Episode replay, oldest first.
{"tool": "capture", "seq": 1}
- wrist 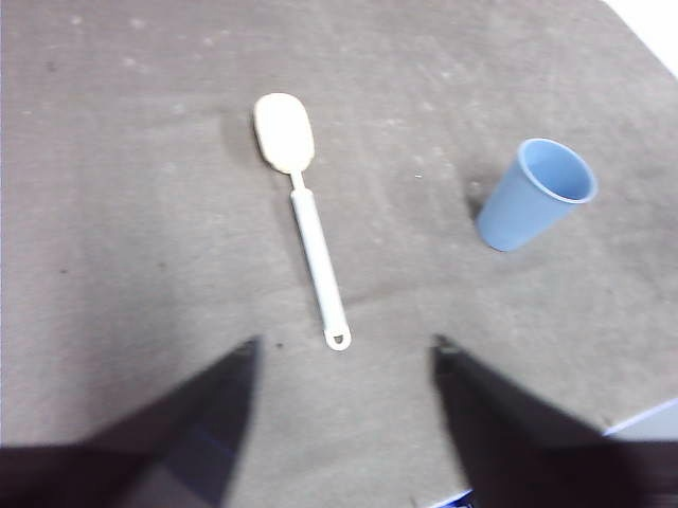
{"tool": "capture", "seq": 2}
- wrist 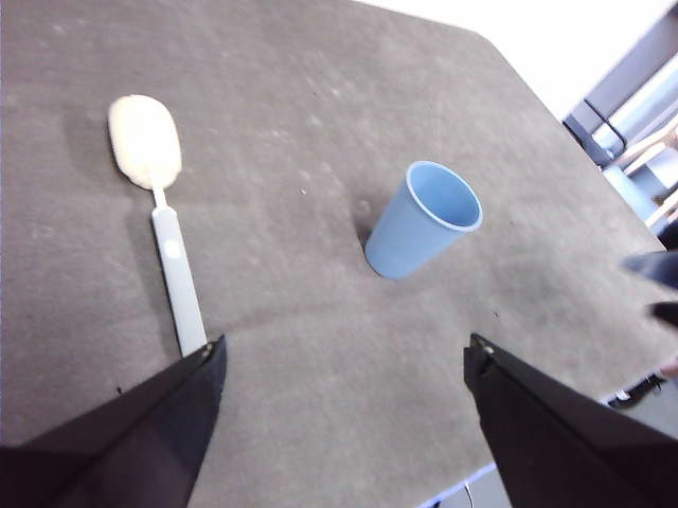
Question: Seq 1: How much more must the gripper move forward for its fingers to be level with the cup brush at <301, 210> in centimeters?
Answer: Approximately 33.8 cm.

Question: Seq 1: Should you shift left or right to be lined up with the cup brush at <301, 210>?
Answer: Left.

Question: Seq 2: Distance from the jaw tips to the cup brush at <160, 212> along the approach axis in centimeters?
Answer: Approximately 27.0 cm.

